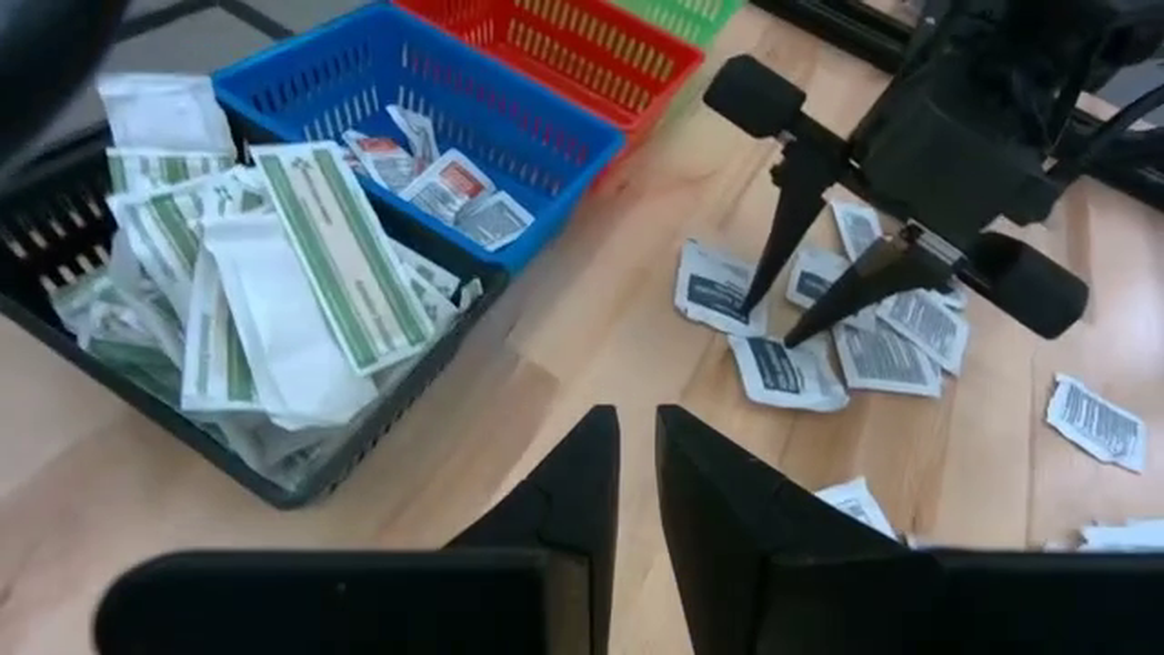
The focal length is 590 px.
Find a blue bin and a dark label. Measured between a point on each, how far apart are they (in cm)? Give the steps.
Blue bin: at (313, 90), depth ≈ 28.9 cm
Dark label: at (777, 372), depth ≈ 29.8 cm
Offset across the image ≈ 27.0 cm
Depth offset = 29.8 - 28.9 = 0.9 cm
Straight-line distance = √(offset across the image² + depth offset²) = √(27.0² + 0.9²) = 27.0 cm
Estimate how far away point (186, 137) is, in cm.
22.9
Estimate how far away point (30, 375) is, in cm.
21.4
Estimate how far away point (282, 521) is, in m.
0.207
